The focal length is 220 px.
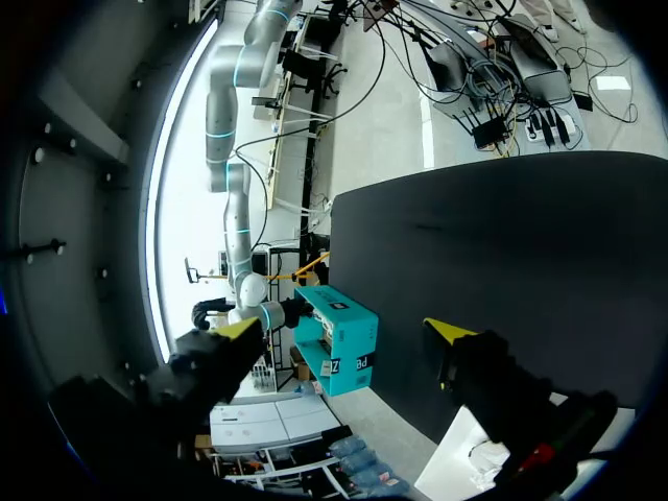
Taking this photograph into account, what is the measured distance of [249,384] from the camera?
286.2cm

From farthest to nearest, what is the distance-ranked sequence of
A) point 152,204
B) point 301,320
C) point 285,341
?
point 285,341 > point 152,204 > point 301,320

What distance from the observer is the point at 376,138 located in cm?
193.9

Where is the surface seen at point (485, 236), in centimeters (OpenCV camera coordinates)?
(27.8, -1.7, 35.0)

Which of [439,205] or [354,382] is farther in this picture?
[354,382]

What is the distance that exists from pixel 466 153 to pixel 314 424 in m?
3.51

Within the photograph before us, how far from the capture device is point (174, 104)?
2072mm

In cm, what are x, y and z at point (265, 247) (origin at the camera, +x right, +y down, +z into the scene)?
(-108.6, 3.6, 312.8)

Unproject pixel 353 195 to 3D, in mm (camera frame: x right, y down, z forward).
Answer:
(53, -185, 805)

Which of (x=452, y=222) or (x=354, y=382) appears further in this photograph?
(x=354, y=382)

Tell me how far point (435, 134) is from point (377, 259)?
45.82 inches

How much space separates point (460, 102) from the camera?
0.79 meters

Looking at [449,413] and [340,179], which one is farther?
[340,179]

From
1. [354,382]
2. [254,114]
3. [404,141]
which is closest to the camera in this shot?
[354,382]

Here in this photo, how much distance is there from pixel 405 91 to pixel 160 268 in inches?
147.19

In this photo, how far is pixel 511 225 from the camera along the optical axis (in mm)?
298

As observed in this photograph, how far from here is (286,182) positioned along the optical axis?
335.8 cm

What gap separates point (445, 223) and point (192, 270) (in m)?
2.56

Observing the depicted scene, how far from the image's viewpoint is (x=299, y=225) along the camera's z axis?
3.45 m

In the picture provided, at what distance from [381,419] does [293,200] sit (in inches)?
128.03

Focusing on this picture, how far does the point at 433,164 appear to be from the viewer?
1.33m

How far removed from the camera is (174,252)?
2.54 meters

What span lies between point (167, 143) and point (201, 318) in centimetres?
256.9
